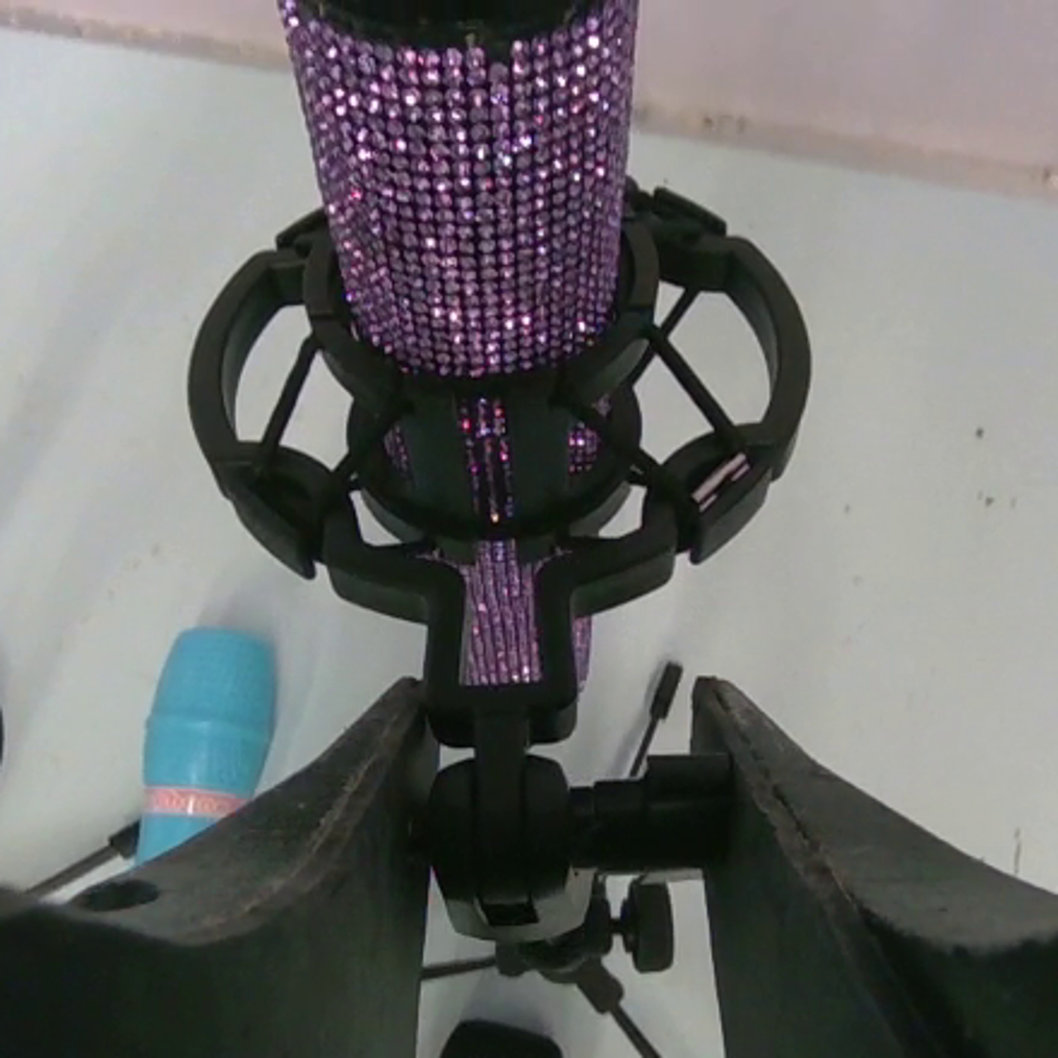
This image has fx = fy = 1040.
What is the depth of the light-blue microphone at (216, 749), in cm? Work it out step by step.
Actual size ≈ 4.3 cm
Endpoints: (145, 742), (264, 755)
Size in pixels = √((264 − 145)² + (755 − 742)²) = 120 px
Depth = focal length × actual size / size in pixels = 1040 × 4.3 / 120 = 37.3 cm
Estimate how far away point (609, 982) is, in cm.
37.1
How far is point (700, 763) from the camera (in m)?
0.121
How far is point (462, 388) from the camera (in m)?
0.140
